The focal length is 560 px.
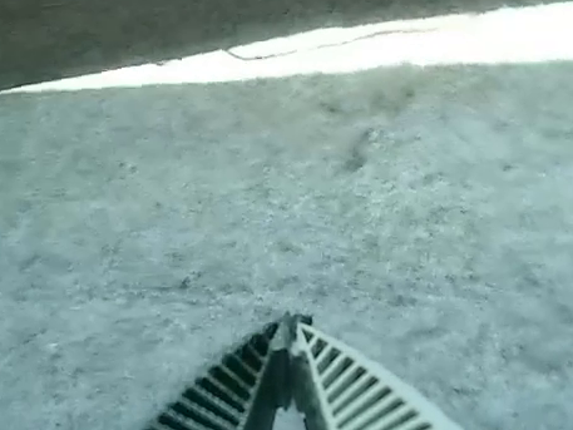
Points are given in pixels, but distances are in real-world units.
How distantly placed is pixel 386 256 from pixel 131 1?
1.049ft

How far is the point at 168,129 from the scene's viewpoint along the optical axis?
1.061 feet

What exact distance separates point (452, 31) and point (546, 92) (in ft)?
0.237

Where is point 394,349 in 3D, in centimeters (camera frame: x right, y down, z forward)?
(3.9, 4.8, 19.8)

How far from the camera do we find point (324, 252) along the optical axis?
23.6 centimetres

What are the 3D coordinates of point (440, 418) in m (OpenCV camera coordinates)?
(0.025, 0.033, 0.090)

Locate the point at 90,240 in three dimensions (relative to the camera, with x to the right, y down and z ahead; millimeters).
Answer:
(-95, 12, 282)

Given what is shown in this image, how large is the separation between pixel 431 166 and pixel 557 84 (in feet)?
0.246

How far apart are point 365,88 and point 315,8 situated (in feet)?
0.313

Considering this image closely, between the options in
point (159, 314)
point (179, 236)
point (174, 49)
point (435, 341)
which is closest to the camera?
point (435, 341)

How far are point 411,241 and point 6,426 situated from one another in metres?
0.176

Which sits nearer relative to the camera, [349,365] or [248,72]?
[349,365]

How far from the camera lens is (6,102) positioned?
15.49 inches

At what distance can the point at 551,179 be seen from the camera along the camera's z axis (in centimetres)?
22.7

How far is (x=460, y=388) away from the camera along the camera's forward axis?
0.183 meters

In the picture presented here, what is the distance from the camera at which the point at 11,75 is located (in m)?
0.417

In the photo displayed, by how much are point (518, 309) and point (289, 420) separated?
90 millimetres

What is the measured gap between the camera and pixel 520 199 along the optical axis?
8.83 inches

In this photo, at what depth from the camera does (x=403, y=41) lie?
1.042 feet

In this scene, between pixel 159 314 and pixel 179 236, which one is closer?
pixel 159 314

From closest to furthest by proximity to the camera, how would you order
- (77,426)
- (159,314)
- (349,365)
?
(349,365)
(77,426)
(159,314)

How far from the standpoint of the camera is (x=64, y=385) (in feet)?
0.758

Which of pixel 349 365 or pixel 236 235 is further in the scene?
pixel 236 235
